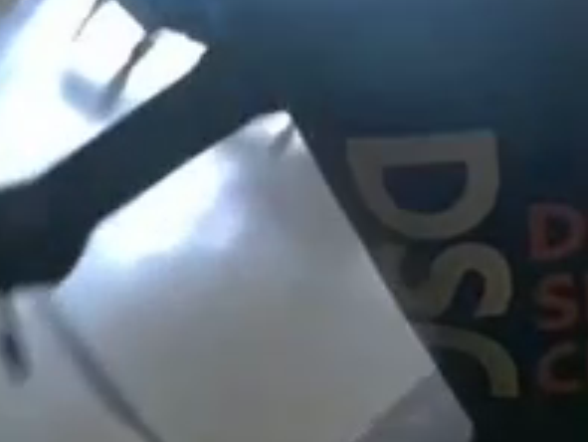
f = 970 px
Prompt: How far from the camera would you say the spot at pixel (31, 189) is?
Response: 0.73 m.

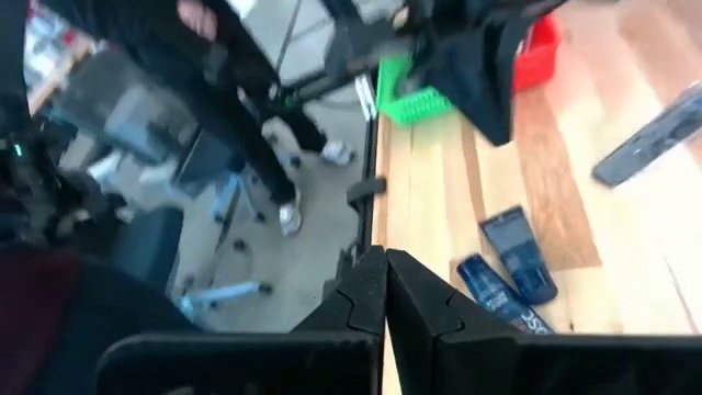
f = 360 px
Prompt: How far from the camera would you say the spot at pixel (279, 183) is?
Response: 1.62 m.

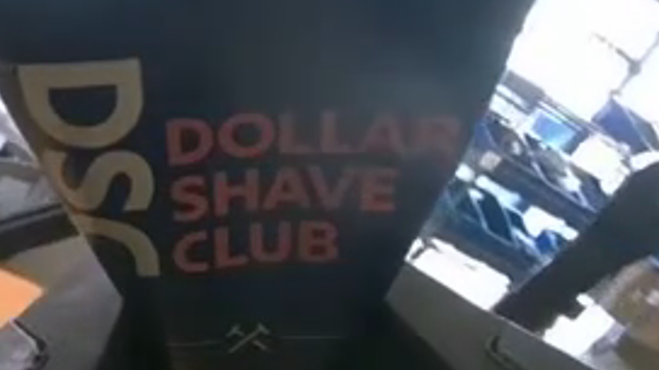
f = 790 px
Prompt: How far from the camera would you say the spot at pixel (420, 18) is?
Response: 0.06 m.

